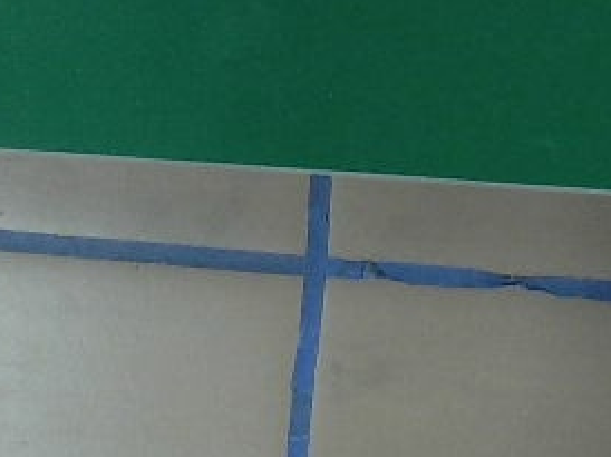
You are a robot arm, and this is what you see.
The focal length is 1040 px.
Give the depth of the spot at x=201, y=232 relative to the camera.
48.0 centimetres
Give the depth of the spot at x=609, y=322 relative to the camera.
48.1 centimetres
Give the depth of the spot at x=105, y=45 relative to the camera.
39.6 centimetres
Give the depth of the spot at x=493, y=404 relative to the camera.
48.8 centimetres
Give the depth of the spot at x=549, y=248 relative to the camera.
47.7 centimetres
